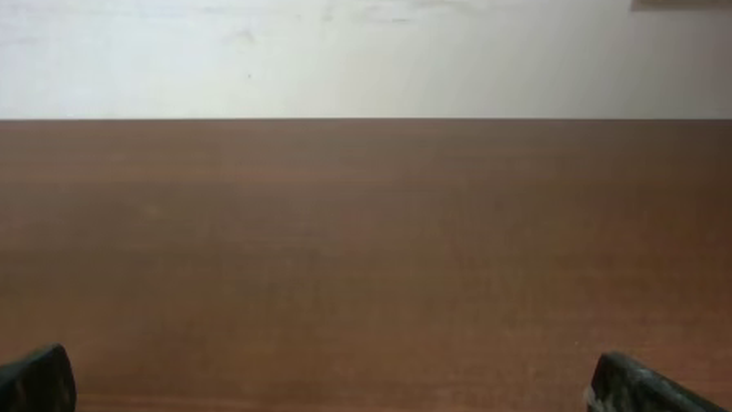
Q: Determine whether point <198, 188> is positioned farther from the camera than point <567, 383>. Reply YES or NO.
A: YES
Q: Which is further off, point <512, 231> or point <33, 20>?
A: Farther: point <33, 20>
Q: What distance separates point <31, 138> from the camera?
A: Approximately 0.558 m.
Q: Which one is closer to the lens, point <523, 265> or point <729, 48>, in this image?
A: Point <523, 265> is in front.
